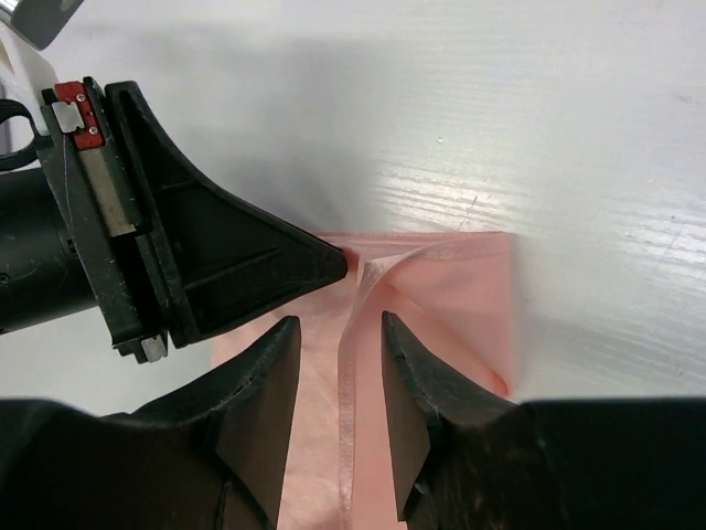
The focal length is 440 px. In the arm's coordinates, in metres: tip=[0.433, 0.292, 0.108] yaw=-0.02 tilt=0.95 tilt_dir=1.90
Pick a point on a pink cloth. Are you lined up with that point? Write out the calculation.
Pink cloth: at (445, 282)
Where the gripper would land if lowered straight down: (413, 305)
Error right in the picture: about 0.016 m
Error up in the picture: about 0.011 m
Picture right, in the arm's axes = (cos(yaw), sin(yaw)) = (cos(-0.02), sin(-0.02)) = (1.000, -0.020)
Picture up, in the arm's axes = (-sin(yaw), cos(yaw)) = (0.020, 1.000)
Move = error right * picture right + error up * picture up = 0.016 * (1.000, -0.020) + 0.011 * (0.020, 1.000) = (0.016, 0.011) m
Goal = tip + move = (0.433, 0.292) + (0.016, 0.011) = (0.449, 0.303) m
Distance to move = sqrt(0.016^2 + 0.011^2) = 0.019 m
Lined up (within 0.02 m)? 0.019 < 0.02, so yes
